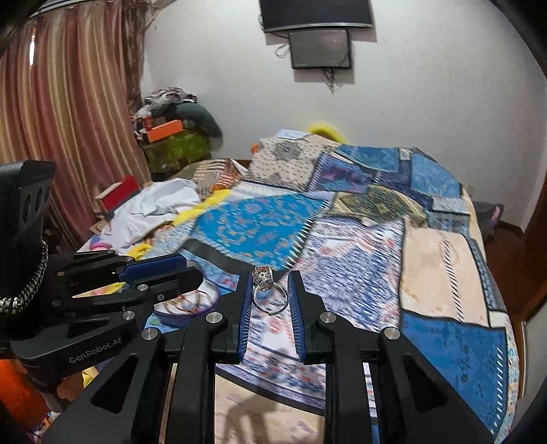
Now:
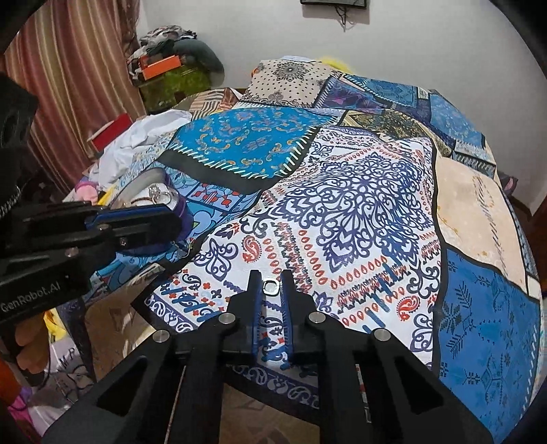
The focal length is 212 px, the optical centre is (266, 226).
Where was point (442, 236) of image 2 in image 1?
[401, 304]
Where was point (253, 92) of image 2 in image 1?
[255, 172]
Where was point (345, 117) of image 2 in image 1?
[335, 200]
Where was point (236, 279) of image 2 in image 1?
[268, 345]
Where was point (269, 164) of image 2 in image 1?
[277, 257]
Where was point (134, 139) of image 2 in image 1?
[144, 207]
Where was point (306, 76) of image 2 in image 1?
[300, 156]
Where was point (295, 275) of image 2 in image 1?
hidden
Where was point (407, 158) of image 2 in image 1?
[379, 249]
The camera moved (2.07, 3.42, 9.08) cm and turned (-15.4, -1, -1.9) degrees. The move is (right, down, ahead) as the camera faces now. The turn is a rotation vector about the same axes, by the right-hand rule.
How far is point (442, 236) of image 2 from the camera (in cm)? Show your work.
Match in image 1: (401, 304)
Lens distortion: too large to triangulate
Depth by eye: about 12.6 cm
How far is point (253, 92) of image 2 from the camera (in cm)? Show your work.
Match in image 1: (255, 172)
Lens distortion: too large to triangulate
Depth by eye: about 53.6 cm
